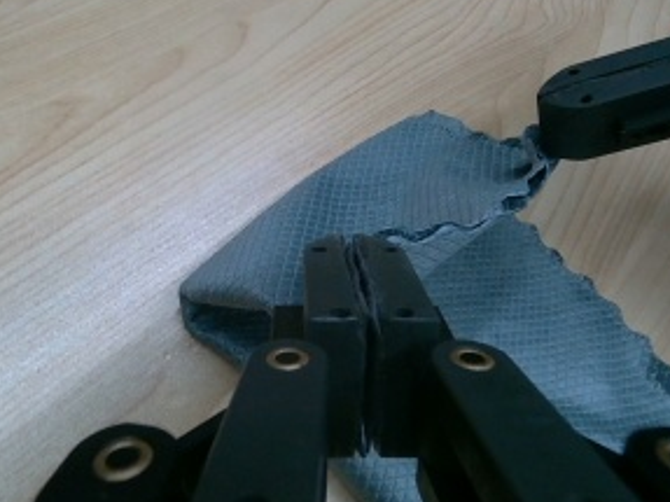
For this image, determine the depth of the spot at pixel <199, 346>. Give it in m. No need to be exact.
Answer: 0.14 m
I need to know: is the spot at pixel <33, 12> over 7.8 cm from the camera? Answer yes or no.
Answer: yes
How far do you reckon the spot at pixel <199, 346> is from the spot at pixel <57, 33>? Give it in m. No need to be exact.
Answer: 0.13 m
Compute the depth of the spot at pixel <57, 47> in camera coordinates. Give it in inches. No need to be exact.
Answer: 7 in
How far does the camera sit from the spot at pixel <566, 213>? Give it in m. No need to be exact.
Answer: 0.22 m
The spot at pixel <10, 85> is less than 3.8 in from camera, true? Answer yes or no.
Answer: no
